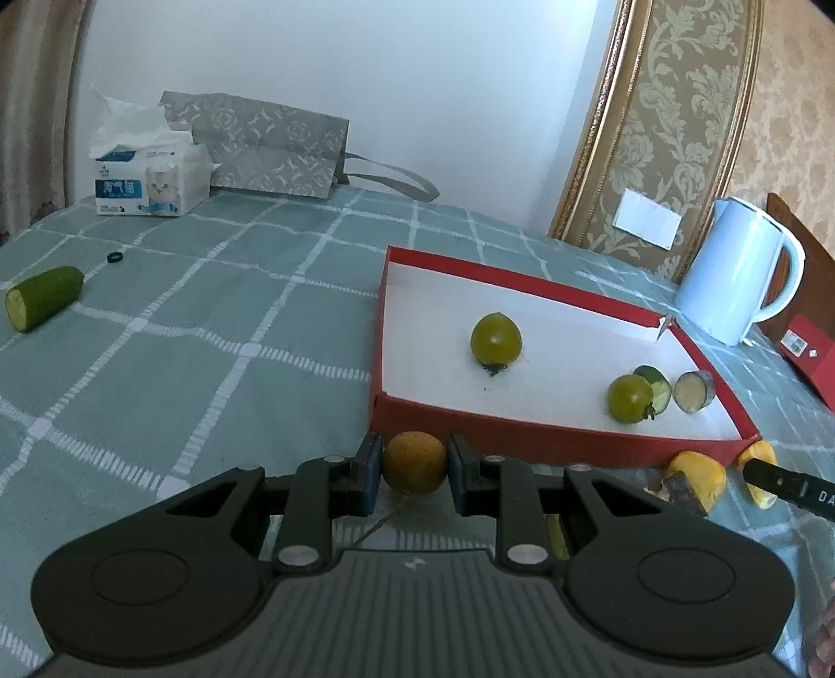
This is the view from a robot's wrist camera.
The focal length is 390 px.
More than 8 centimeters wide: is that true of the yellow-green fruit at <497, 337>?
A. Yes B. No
B.
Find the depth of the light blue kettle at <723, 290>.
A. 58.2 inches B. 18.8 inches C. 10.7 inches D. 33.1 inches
B.
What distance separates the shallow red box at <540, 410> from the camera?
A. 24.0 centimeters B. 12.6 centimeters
A.
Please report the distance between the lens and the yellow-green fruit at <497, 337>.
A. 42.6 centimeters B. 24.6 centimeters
B.
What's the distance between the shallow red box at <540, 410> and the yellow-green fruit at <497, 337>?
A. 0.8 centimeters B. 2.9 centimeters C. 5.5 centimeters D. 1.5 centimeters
C.
